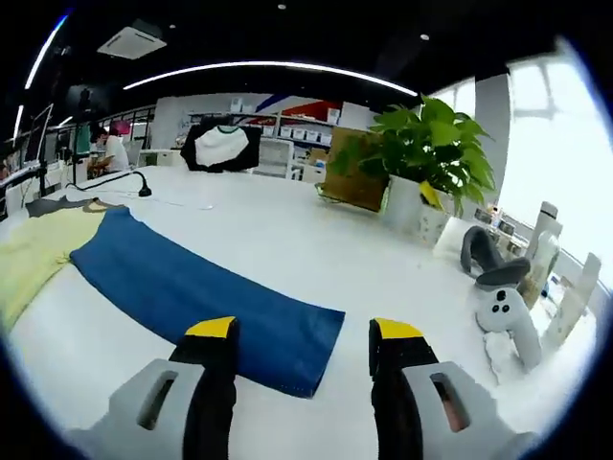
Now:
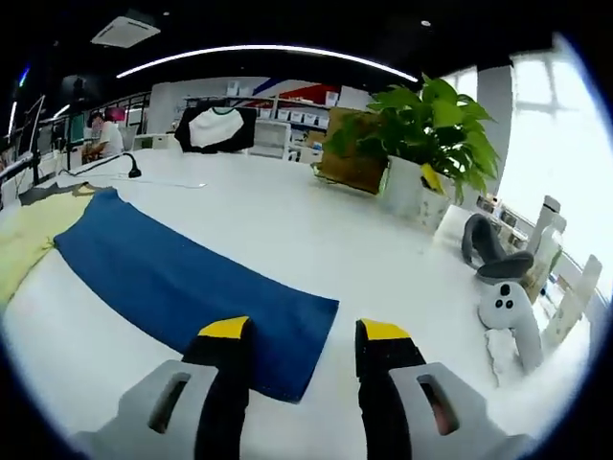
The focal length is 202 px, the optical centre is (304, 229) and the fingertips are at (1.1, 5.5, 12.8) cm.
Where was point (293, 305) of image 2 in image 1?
[303, 315]
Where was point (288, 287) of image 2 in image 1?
[299, 300]
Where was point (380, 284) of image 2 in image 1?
[382, 295]
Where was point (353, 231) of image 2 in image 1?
[356, 248]
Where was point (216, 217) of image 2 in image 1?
[228, 237]
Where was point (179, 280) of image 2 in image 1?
[198, 294]
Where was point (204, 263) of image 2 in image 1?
[220, 279]
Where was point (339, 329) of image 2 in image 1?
[345, 335]
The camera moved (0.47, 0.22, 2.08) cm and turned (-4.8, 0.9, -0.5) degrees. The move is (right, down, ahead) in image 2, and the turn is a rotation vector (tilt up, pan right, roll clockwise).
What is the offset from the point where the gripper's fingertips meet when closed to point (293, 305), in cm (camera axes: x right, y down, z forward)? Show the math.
Match in image 1: (303, 315)
Lens distortion: small
Corrected for the turn = (303, 315) rotated by (4.8, -0.9, 0.5) degrees = (299, 296)
Shift in y = 296 - 305 = -9 px, too small to triangulate
Estimated depth ≈ 14.4 cm
Right of the camera ≈ -0.8 cm
Down from the camera ≈ 5.7 cm
Offset = (right, down, depth) - fingertips = (-0.8, 5.7, 14.4) - (1.1, 5.5, 12.8) = (-1.9, 0.2, 1.6) cm
Between the fingers? no
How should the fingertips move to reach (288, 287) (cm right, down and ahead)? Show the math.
Match in image 1: (299, 300)
Lens distortion: small
Corrected for the turn = (299, 300) rotated by (4.8, -0.9, 0.5) degrees = (295, 281)
Shift in x = 295 - 288 = 7 px, too small to triangulate
Estimated depth ≈ 16.1 cm
Right of the camera ≈ -1.3 cm
Down from the camera ≈ 4.8 cm
Offset = (right, down, depth) - fingertips = (-1.3, 4.8, 16.1) - (1.1, 5.5, 12.8) = (-2.4, -0.7, 3.3) cm
Between the fingers? no
